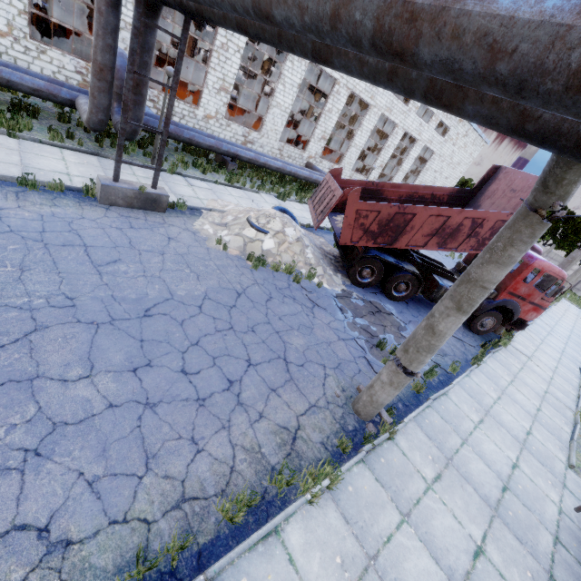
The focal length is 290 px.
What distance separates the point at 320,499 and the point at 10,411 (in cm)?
420

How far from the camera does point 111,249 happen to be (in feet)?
21.7

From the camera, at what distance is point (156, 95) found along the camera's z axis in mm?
15398

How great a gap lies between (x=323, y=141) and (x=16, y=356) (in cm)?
2414

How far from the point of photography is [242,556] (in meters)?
3.36

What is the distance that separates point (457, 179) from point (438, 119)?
539 inches

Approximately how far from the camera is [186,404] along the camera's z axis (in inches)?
177

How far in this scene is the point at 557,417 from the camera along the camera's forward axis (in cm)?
963

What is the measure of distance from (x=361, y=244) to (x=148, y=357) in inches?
286

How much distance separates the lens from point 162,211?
8953 millimetres

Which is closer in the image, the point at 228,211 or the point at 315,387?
the point at 315,387

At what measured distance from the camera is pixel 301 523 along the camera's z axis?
3.90 meters

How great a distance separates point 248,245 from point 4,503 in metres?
7.45

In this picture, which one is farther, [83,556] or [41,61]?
[41,61]

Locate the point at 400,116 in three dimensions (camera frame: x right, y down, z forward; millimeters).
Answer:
(10008, -15774, 26359)

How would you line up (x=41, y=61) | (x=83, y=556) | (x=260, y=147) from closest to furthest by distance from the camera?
(x=83, y=556) → (x=41, y=61) → (x=260, y=147)

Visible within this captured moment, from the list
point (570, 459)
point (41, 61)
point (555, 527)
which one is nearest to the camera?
point (555, 527)

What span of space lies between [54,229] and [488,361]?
1385 cm

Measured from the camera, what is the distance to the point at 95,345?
4625mm

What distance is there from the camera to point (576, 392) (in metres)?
12.2

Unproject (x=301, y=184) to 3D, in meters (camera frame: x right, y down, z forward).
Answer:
(0.77, -7.17, 19.69)

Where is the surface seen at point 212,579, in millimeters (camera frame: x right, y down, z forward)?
(-830, 3093, 3107)
